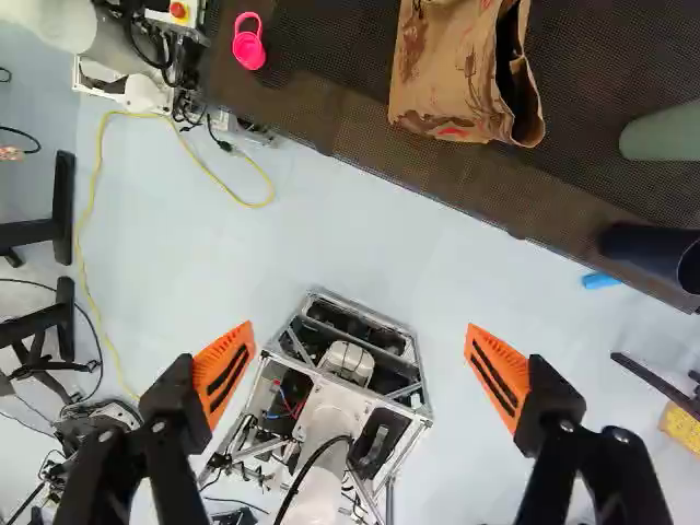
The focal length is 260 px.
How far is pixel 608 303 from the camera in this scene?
1.17 m

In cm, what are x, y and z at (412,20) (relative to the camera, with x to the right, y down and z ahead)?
(7.5, -36.2, 36.8)

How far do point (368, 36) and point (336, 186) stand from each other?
2.335 ft

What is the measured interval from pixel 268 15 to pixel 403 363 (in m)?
1.00

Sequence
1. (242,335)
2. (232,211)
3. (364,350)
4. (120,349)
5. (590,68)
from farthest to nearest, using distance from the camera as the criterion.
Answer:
1. (120,349)
2. (232,211)
3. (364,350)
4. (590,68)
5. (242,335)

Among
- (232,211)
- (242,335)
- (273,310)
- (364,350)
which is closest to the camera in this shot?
(242,335)

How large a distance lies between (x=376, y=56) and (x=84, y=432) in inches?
97.72

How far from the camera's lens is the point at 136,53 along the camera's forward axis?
0.59 metres

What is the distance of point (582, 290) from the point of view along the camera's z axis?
3.807 feet

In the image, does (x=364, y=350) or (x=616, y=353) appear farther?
(x=616, y=353)

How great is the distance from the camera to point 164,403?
10.8 cm

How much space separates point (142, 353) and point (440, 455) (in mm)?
1841

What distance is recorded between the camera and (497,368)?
0.14 meters

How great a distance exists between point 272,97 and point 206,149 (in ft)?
2.85

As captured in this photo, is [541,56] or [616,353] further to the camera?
[616,353]

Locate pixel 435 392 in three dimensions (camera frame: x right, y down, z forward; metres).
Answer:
(0.404, 0.641, 1.406)

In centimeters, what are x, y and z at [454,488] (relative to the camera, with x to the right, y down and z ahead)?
(57.8, 132.9, 159.7)

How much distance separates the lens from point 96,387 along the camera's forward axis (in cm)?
162.9

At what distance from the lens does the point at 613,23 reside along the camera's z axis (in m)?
0.40

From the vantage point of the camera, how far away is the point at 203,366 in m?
0.13

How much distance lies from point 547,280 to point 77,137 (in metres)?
2.27

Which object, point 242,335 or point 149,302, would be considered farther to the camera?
point 149,302

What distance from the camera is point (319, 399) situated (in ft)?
2.50
